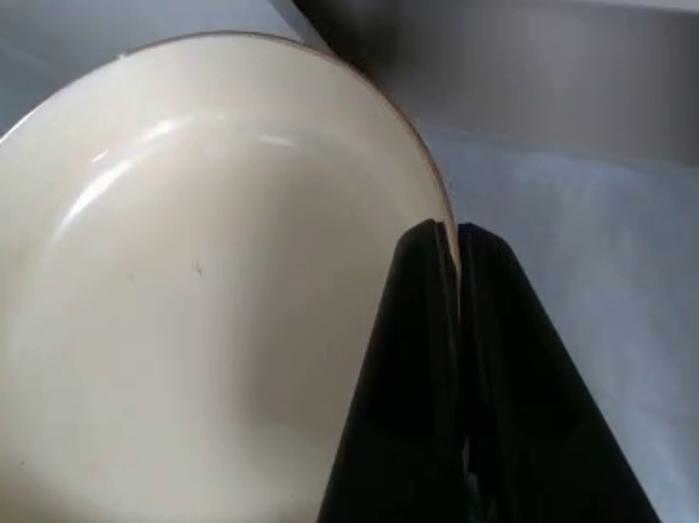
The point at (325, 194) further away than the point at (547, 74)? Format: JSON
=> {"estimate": false}
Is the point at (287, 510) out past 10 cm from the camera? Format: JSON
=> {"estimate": true}
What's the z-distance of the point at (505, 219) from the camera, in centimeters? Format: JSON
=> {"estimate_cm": 75}
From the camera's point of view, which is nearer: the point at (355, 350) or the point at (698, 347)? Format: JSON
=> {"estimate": "point at (355, 350)"}
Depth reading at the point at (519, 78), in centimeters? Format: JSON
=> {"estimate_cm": 63}
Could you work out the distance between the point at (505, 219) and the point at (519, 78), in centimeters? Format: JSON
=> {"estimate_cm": 18}
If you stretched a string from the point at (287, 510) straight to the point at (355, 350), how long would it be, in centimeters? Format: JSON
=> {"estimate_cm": 4}
